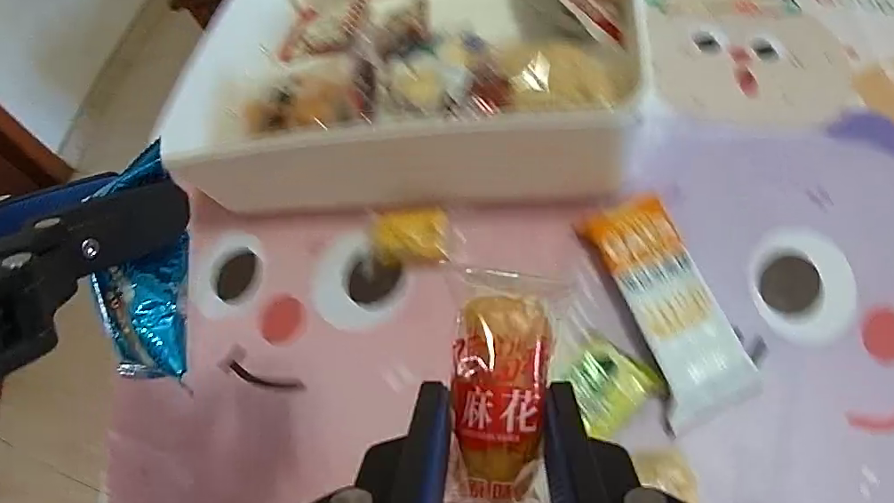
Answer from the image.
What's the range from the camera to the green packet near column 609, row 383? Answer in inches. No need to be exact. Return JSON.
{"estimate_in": 10}
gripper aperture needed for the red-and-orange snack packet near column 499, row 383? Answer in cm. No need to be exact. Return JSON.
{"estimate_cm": 2}
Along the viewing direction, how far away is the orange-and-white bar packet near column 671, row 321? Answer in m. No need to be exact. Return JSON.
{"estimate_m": 0.26}
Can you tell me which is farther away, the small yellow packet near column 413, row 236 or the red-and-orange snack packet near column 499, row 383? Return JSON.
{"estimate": "small yellow packet"}
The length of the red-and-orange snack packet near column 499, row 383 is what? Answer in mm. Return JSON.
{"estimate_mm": 46}
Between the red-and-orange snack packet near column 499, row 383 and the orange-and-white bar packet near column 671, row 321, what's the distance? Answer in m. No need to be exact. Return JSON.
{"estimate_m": 0.17}
